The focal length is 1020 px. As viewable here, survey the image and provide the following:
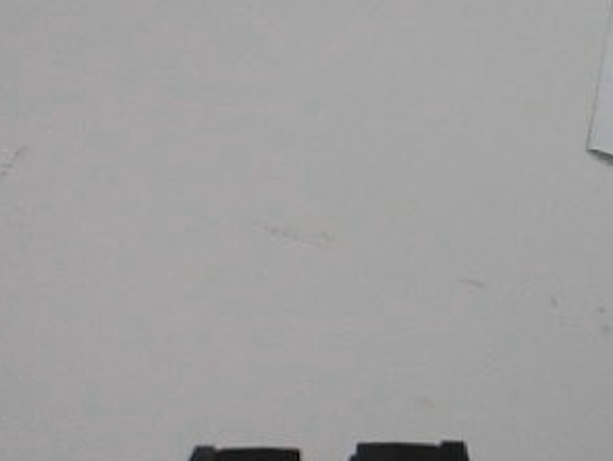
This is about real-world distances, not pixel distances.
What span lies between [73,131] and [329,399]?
0.309 m

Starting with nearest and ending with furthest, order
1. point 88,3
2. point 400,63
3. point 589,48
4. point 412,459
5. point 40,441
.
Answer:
point 412,459 → point 40,441 → point 88,3 → point 400,63 → point 589,48

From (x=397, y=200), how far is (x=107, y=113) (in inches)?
10.57

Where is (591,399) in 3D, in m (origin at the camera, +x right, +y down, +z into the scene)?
(0.272, 0.162, 0.973)

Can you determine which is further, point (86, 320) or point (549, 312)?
point (549, 312)

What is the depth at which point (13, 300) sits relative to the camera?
0.798m

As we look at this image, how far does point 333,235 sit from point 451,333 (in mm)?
143

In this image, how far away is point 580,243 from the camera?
3.258 feet

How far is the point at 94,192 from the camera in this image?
0.831m

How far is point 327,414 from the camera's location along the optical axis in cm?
87.6

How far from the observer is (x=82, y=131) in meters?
0.834

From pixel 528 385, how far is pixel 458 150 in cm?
22.9

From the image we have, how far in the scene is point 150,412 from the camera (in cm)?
82.3

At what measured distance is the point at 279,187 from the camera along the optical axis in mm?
888

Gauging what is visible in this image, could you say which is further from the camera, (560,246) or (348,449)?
(560,246)

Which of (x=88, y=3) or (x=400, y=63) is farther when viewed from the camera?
(x=400, y=63)

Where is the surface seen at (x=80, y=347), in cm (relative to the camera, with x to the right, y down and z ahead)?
(-17.8, 9.3, 81.1)

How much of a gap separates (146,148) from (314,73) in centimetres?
16.9

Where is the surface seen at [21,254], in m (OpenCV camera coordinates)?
(-0.221, 0.019, 0.805)

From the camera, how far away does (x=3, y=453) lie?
0.779 m

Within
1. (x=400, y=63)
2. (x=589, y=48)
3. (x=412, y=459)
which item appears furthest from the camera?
(x=589, y=48)

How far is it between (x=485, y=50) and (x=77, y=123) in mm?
394

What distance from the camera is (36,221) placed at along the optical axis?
0.812m
